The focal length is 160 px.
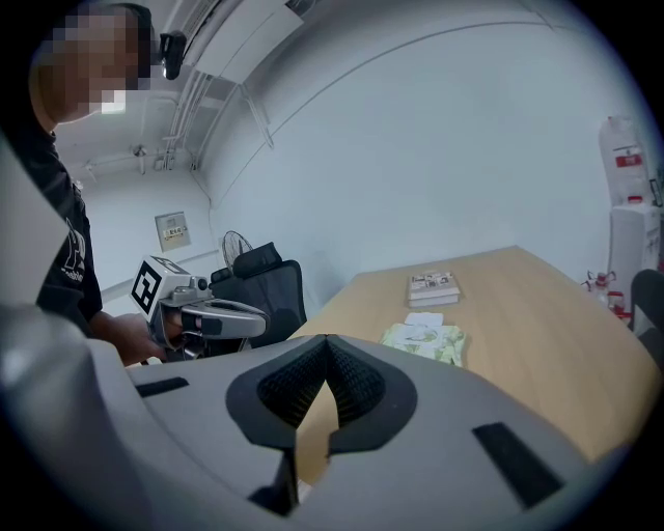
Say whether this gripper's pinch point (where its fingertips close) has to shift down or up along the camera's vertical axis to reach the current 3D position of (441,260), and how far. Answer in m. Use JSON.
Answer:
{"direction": "up", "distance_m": 0.047}

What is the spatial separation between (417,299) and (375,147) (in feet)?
2.929

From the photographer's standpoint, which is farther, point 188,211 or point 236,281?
point 188,211

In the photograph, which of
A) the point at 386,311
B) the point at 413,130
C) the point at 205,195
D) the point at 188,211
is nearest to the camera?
the point at 386,311

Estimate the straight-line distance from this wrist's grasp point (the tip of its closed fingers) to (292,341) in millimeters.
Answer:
21

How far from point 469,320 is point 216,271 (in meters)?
2.789

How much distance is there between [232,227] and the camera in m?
1.961

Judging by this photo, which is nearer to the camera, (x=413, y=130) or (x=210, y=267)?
(x=413, y=130)

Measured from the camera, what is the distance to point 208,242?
2.189 m

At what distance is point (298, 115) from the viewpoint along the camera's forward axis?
3.286 feet

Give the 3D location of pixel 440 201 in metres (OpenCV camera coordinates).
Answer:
(0.614, -0.321, 0.728)

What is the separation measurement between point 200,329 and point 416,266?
973mm

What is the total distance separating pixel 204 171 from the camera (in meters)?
2.107

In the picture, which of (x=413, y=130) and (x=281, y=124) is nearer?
(x=413, y=130)

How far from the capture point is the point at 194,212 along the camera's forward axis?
2042 millimetres

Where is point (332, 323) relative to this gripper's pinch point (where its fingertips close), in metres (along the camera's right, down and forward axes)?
(0.020, 0.195, 0.479)

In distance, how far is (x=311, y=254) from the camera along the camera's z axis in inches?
52.30

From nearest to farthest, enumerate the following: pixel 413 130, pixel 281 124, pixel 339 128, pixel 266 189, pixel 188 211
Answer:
pixel 413 130, pixel 339 128, pixel 281 124, pixel 266 189, pixel 188 211

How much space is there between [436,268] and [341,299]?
0.519 metres

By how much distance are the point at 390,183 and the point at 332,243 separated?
22.99 inches

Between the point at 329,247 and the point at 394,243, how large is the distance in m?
0.494

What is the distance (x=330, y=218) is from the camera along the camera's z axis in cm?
113.2

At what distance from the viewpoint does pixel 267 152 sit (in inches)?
50.33

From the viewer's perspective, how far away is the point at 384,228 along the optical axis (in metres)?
0.944

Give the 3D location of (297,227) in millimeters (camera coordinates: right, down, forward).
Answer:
(-278, -281, 1331)

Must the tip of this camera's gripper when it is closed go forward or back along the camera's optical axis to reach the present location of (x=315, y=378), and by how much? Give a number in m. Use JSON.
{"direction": "back", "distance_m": 0.018}

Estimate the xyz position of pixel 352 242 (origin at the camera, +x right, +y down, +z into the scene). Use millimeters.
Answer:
(163, -125, 1091)
